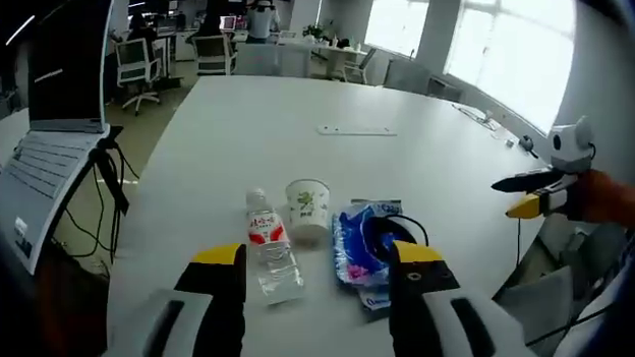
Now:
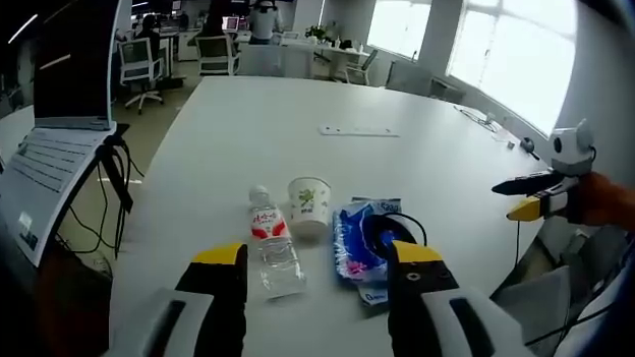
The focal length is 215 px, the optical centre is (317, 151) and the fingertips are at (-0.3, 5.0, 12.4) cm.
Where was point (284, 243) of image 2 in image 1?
[282, 248]
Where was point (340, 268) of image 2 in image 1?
[340, 272]
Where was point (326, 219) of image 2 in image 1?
[325, 222]
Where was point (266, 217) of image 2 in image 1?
[263, 221]
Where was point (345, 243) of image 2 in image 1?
[345, 247]
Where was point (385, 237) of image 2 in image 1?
[385, 239]
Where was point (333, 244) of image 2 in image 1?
[333, 248]
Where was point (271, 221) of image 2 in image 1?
[269, 226]
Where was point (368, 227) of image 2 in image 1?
[369, 229]
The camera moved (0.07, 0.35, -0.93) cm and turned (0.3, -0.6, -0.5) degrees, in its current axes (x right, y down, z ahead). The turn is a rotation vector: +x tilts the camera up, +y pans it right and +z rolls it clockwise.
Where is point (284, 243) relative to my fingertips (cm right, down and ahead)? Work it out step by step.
Same point in image 1: (282, 248)
Lens distortion: small
Without the rotation = (282, 248) rotated by (-0.3, 0.6, 0.5) degrees = (283, 249)
Disparity in y = 249 − 243 = 6 px, too small to triangulate
Estimated depth ≈ 25.3 cm
Right of the camera ≈ -4.2 cm
Down from the camera ≈ 11.6 cm
Offset = (right, down, depth) − fingertips = (-4.2, 11.6, 25.3) − (-0.3, 5.0, 12.4) = (-3.9, 6.6, 12.9) cm
Would the fingertips close on that exact spot? no
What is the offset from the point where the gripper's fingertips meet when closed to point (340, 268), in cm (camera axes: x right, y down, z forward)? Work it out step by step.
Same point in image 1: (340, 272)
Lens distortion: too large to triangulate
Estimated depth ≈ 26.3 cm
Right of the camera ≈ 3.1 cm
Down from the camera ≈ 15.9 cm
Offset = (right, down, depth) − fingertips = (3.1, 15.9, 26.3) − (-0.3, 5.0, 12.4) = (3.4, 10.9, 13.9) cm
Would the fingertips close on that exact spot? no
